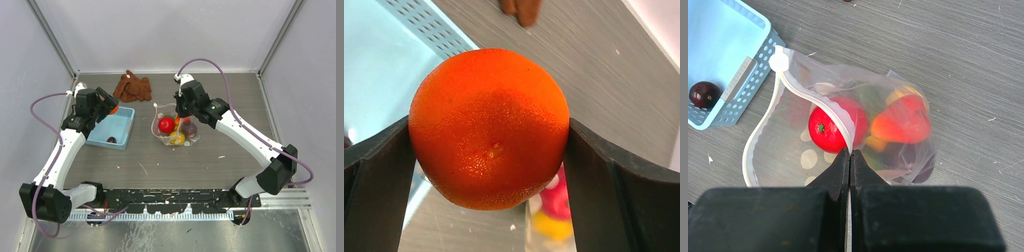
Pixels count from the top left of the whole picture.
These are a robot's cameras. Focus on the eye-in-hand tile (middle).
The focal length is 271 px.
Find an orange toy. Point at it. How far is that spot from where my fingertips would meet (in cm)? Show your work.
Where the fingertips would meet: at (487, 122), depth ≈ 14.9 cm
Orange toy: at (489, 129), depth ≈ 10.5 cm
Forward = object depth − fingertip depth = 10.5 − 14.9 = -4.4 cm
Right of the fingertips ≈ 0.1 cm
Down from the fingertips ≈ -0.2 cm
Straight-line distance = √(forward² + right² + down²) = √((-4.4)² + 0.1² + (-0.2)²) = 4.4 cm
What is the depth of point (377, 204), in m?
0.094
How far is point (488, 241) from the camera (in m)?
0.416
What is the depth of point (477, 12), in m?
0.388
